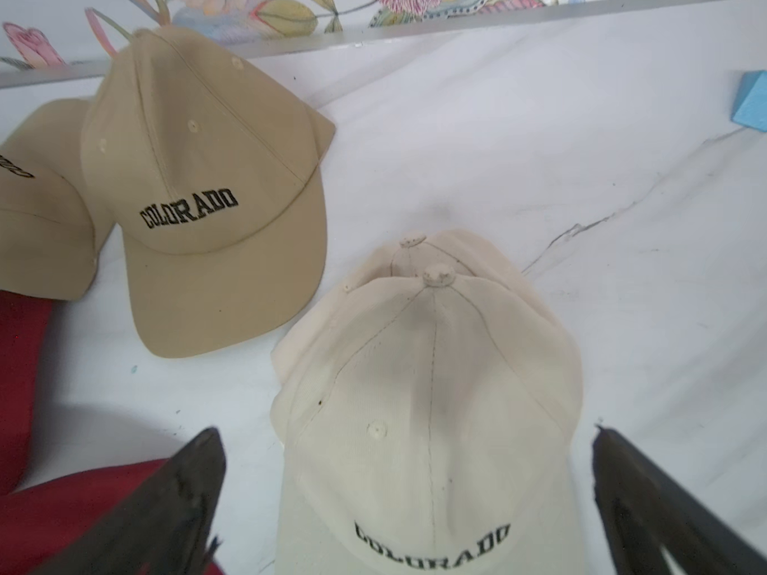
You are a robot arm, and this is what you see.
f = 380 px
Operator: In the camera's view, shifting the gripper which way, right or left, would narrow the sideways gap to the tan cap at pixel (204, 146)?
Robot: left
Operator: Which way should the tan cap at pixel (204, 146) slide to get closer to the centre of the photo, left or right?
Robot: right
